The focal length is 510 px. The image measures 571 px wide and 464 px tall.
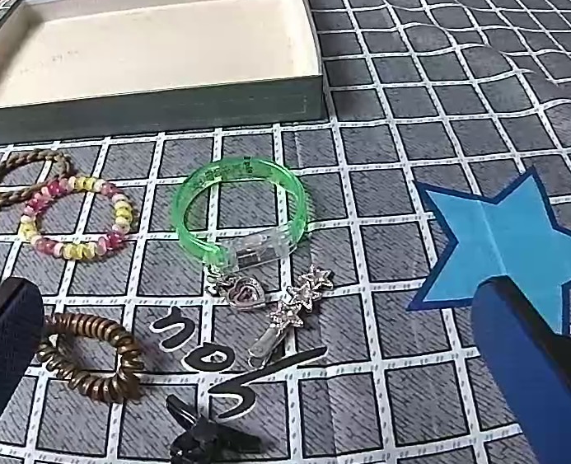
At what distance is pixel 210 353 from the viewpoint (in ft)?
0.771

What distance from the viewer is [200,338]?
0.240 meters

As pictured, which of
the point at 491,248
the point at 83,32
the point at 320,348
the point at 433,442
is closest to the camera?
the point at 433,442

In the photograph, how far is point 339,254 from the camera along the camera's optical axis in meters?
0.269

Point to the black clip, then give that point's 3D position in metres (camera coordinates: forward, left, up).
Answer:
(209,439), at (0.192, 0.029, -0.085)

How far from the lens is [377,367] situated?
228mm

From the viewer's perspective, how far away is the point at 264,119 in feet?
1.106

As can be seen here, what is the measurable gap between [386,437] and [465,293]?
0.287 feet

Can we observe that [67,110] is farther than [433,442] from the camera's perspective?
Yes

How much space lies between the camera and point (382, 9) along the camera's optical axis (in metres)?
0.447

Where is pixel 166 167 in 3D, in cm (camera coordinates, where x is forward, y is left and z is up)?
(31.6, 7.6, 4.0)

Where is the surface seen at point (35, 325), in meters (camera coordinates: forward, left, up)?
(0.103, 0.055, -0.023)

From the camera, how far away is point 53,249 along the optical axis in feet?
0.871

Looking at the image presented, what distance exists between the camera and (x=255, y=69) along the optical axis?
383 mm

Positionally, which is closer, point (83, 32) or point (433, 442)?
point (433, 442)

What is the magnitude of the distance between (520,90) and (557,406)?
339 millimetres

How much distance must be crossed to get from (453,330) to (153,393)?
5.69 inches

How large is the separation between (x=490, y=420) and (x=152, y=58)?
36.6 cm
